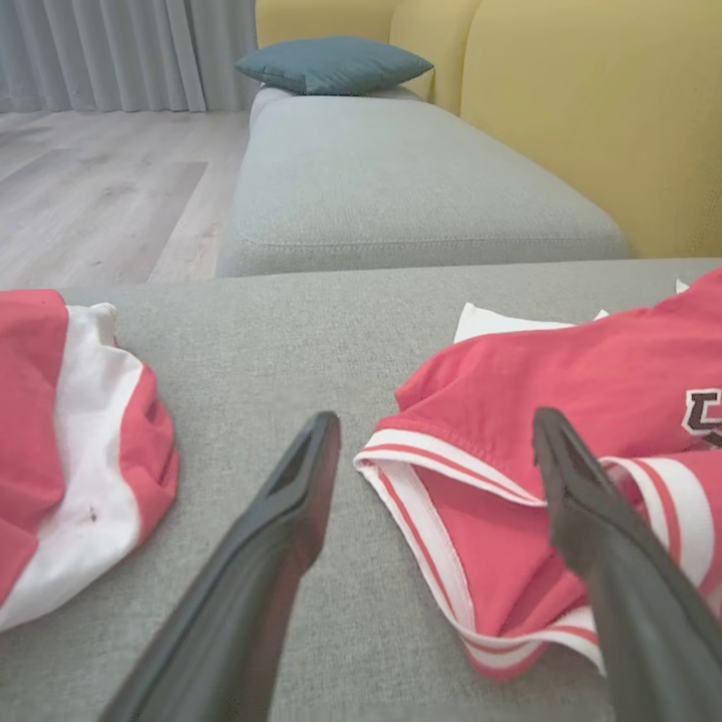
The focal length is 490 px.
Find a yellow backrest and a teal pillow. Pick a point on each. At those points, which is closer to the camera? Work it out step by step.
Yellow backrest: pixel (720, 113), depth: about 57.8 cm
Teal pillow: pixel (324, 66), depth: about 143.7 cm
Depths: 57.8 < 143.7
Closer to the camera: yellow backrest
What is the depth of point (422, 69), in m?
1.598
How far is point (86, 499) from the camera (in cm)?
19.2
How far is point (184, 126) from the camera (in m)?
2.707
